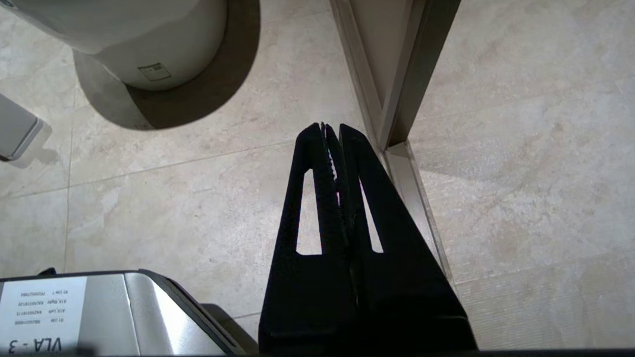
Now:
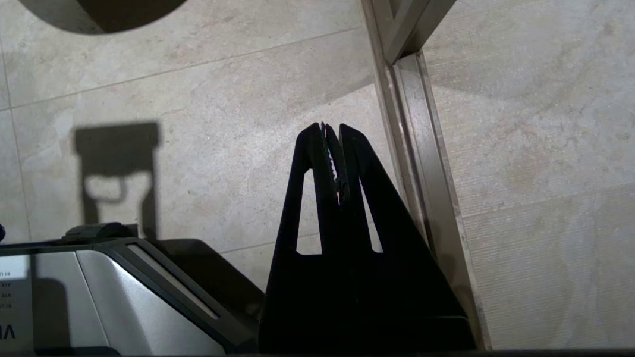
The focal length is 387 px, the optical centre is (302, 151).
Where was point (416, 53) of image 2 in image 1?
[404, 142]
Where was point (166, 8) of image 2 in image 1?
[205, 111]
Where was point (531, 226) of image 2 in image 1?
[521, 293]
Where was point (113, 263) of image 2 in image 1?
[153, 283]
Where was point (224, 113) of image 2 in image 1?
[246, 193]
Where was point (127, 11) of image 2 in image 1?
[175, 113]
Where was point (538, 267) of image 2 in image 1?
[533, 334]
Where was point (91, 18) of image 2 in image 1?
[145, 119]
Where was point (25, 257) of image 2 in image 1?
[82, 278]
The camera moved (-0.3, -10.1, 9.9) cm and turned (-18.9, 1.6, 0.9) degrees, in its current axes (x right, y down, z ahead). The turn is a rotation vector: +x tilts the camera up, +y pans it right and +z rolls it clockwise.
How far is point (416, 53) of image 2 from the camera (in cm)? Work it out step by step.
Match in image 1: (404, 142)
Lens distortion: small
Without the rotation = (404, 142) rotated by (18.9, -1.6, -0.9) degrees = (398, 7)
Parallax in y = 7 − 53 = -46 px
Pixels from centre = 7 − 151 = -144 px
Depth = (focal length × move down − pixels from centre × move ahead) ÷ parallax = (387 × (-10.1) − (-144) × 9.9) ÷ (-46) = (-3908.7 − (-1425.6)) ÷ (-46) = -2483.1 ÷ (-46) = 54.0 cm
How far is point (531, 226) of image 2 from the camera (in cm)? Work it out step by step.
Match in image 1: (521, 293)
Lens distortion: small
Without the rotation = (521, 293) rotated by (18.9, -1.6, -0.9) degrees = (496, 155)
Parallax in y = 155 − 226 = -71 px
Pixels from centre = 155 − 151 = 4 px
Depth = (focal length × move down − pixels from centre × move ahead) ÷ parallax = (387 × (-10.1) − 4 × 9.9) ÷ (-71) = (-3908.7 − 39.6) ÷ (-71) = -3948.3 ÷ (-71) = 55.6 cm
